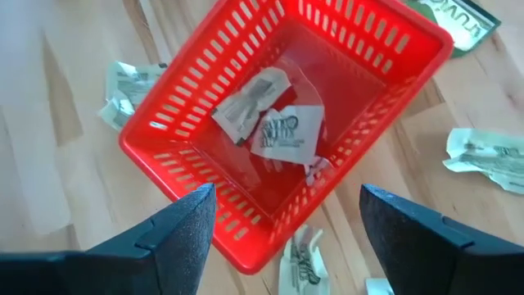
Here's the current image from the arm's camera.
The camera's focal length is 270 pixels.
Input: Measuring distance in pixels from the image's bottom edge, which of the white sachet at pixel column 286, row 133 or the green sachet at pixel column 470, row 24 is farther?
Output: The green sachet.
Input: When swapping the green sachet at pixel column 470, row 24 and the white sachet at pixel column 286, row 133, which object travels toward the left of the frame: the white sachet at pixel column 286, row 133 or the green sachet at pixel column 470, row 24?
Output: The green sachet.
Input: Would the green sachet at pixel column 470, row 24 appear on the right or left if this photo were shown mirrored?
Output: Left.
